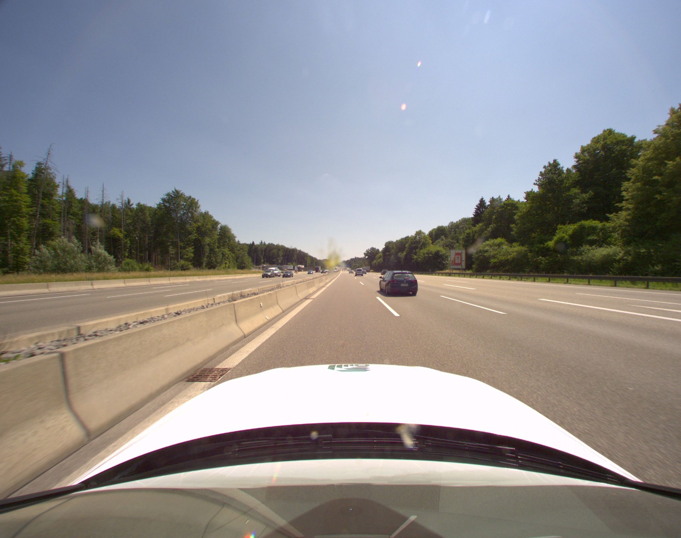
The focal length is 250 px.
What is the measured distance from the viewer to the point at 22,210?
40312 millimetres

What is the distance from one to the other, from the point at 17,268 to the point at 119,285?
3019cm

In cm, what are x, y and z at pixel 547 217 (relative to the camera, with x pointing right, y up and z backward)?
(2807, 681, -3539)

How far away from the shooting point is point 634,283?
66.9 feet

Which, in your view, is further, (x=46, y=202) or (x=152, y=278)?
(x=46, y=202)

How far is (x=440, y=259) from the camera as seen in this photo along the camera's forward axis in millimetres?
72687

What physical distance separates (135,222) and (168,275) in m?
47.9

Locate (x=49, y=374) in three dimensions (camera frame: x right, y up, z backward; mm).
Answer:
(-2550, -915, -2196)

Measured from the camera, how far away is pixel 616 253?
76.1 ft

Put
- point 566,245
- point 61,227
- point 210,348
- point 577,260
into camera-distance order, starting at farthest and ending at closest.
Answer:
point 61,227, point 566,245, point 577,260, point 210,348

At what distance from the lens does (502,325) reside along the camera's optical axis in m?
6.74

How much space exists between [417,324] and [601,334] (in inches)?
153

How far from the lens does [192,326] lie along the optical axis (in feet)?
13.7

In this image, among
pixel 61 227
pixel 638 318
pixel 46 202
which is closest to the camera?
pixel 638 318

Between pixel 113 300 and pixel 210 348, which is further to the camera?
pixel 113 300

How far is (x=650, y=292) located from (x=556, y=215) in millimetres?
28872

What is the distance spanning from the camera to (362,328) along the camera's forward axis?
262 inches

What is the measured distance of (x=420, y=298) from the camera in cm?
1333

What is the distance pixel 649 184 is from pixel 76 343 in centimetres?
3798

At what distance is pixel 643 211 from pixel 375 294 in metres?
26.7

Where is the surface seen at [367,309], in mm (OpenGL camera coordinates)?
(850, -1588, -9656)

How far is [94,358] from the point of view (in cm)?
263

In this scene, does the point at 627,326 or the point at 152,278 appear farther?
the point at 152,278
